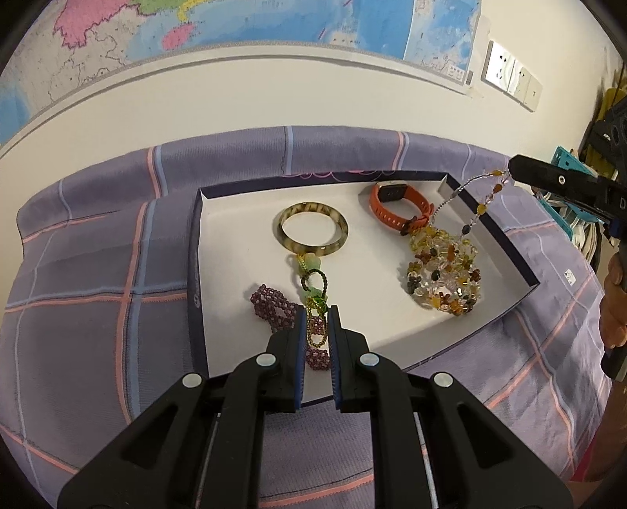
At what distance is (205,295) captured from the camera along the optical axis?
16.0 centimetres

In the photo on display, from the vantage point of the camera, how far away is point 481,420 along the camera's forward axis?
0.142 ft

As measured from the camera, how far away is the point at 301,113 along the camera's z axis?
0.872 ft

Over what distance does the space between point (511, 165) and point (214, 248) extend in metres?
0.234

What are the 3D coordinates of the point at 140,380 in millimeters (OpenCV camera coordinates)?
(-114, 83, 109)

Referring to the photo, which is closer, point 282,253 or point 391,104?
point 282,253

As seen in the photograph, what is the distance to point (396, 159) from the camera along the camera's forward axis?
0.328 meters

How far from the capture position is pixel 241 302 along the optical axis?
16.1cm

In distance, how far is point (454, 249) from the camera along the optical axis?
0.187 metres

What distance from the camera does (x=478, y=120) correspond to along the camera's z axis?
328mm

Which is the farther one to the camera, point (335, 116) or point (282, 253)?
point (335, 116)

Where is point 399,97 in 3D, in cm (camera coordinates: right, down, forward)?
(12.0, -22.1, 27.6)

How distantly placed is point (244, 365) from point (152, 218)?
19.8 centimetres

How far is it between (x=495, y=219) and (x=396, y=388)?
0.322 m

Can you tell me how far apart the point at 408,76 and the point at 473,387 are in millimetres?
369

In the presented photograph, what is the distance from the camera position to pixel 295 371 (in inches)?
2.98

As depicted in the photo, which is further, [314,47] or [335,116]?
[335,116]

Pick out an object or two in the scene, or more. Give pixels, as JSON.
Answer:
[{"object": "green bead chain", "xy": [314, 282]}, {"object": "purple checked cloth", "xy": [98, 274]}, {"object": "horn-coloured bangle", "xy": [312, 229]}, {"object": "purple bead bracelet", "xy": [270, 305]}]
